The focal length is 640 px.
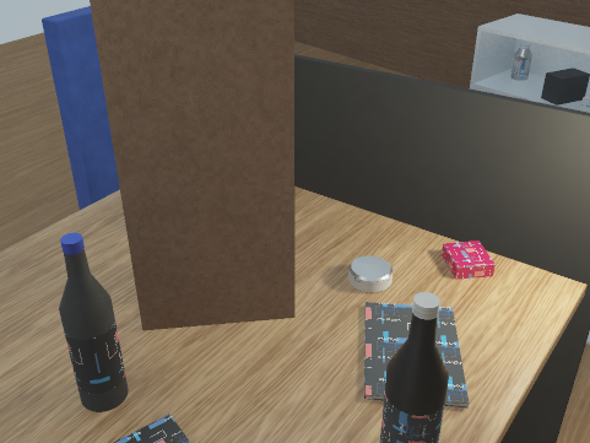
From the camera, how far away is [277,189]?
1051 mm

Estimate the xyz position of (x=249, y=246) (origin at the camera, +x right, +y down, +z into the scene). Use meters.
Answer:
(-0.078, 0.042, 1.101)

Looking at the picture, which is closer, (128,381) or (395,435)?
(395,435)

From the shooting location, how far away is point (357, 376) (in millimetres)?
1073

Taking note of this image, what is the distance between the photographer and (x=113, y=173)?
2.38 m

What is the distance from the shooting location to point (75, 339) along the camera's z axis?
3.030 feet

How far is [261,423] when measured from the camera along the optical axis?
986 millimetres

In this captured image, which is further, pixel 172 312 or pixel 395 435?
pixel 172 312

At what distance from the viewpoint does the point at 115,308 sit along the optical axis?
1.22m

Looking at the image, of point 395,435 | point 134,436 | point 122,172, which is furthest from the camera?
point 122,172

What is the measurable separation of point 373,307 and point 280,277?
19.2cm

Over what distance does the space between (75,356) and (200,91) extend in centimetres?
43.6

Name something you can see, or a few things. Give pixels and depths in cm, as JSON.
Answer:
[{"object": "can", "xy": [371, 274], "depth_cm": 125.5}, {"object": "box", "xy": [467, 259], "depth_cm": 130.4}, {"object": "bottle", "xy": [91, 333], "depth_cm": 91.9}]

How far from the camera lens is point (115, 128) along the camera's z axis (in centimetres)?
95.6

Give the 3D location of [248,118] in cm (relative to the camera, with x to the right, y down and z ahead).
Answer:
(-7.1, -15.8, 98.0)

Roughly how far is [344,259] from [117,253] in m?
0.49

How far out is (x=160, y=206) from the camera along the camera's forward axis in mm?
1037

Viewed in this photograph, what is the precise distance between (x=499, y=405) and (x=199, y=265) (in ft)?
1.74
